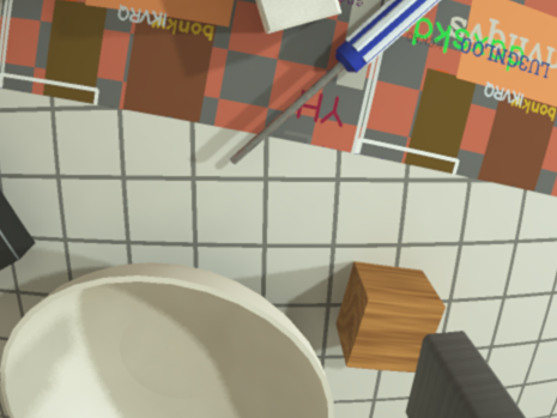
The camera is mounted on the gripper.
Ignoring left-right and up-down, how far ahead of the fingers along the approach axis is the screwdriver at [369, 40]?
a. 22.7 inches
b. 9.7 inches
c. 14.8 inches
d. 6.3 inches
d
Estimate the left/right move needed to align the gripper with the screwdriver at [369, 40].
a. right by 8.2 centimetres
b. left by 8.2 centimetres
a
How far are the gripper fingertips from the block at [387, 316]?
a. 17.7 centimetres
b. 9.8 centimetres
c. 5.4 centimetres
a
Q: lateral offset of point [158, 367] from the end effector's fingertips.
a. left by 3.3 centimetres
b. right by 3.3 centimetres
a
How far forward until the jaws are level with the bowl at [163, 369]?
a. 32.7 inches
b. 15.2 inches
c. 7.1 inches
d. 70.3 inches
c
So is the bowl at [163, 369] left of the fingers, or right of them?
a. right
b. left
b
